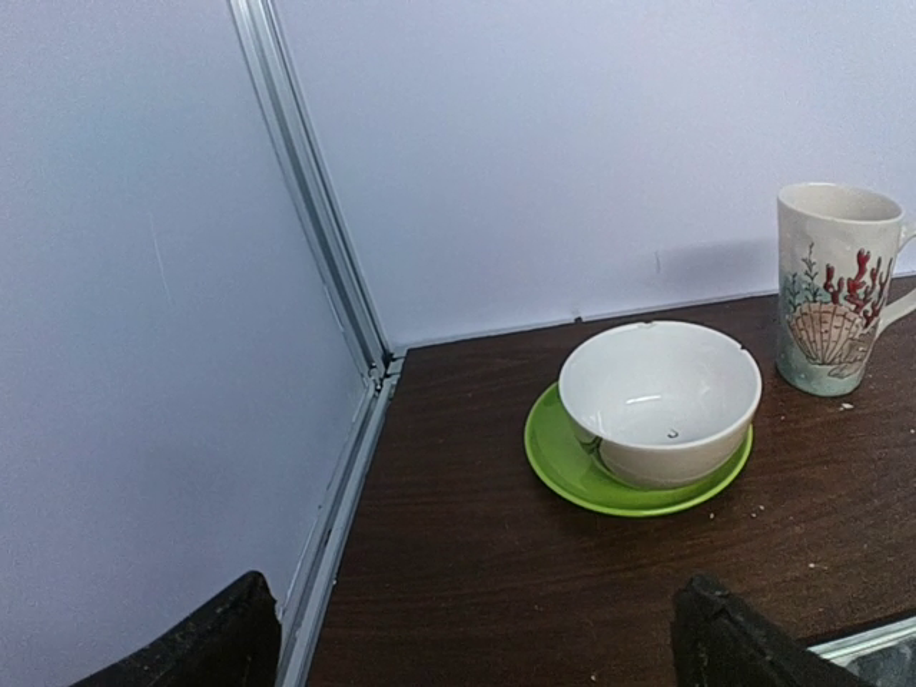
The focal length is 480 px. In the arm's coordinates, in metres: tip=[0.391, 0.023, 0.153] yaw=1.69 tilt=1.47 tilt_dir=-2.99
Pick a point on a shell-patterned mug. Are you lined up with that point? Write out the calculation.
Shell-patterned mug: at (845, 235)
Spot straight below the gripper: below the image
Offset right in the image ≈ 0.224 m
Offset up in the image ≈ 0.177 m
Image right, in the arm's axes = (cos(yaw), sin(yaw)) = (cos(1.69), sin(1.69)) = (-0.119, 0.993)
Image up, in the arm's axes = (-sin(yaw), cos(yaw)) = (-0.993, -0.119)
Move = offset right * image right + offset up * image up = 0.224 * (-0.119, 0.993) + 0.177 * (-0.993, -0.119) = (-0.202, 0.201) m
New position = tip + move = (0.391, 0.023) + (-0.202, 0.201) = (0.189, 0.224) m
Distance to move = sqrt((-0.202)^2 + 0.201^2) = 0.285 m
Lined up (within 0.02 m)? 0.285 >= 0.02, so no
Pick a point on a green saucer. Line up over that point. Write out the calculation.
Green saucer: at (567, 468)
Spot straight below the gripper: below the image
Offset right in the image ≈ 0.030 m
Offset up in the image ≈ 0.165 m
Image right, in the arm's axes = (cos(yaw), sin(yaw)) = (cos(1.69), sin(1.69)) = (-0.119, 0.993)
Image up, in the arm's axes = (-sin(yaw), cos(yaw)) = (-0.993, -0.119)
Move = offset right * image right + offset up * image up = 0.030 * (-0.119, 0.993) + 0.165 * (-0.993, -0.119) = (-0.167, 0.010) m
New position = tip + move = (0.391, 0.023) + (-0.167, 0.010) = (0.224, 0.033) m
Distance to move = sqrt((-0.167)^2 + 0.010^2) = 0.167 m
Lined up before moving (within 0.02 m)? 0.167 >= 0.02, so no
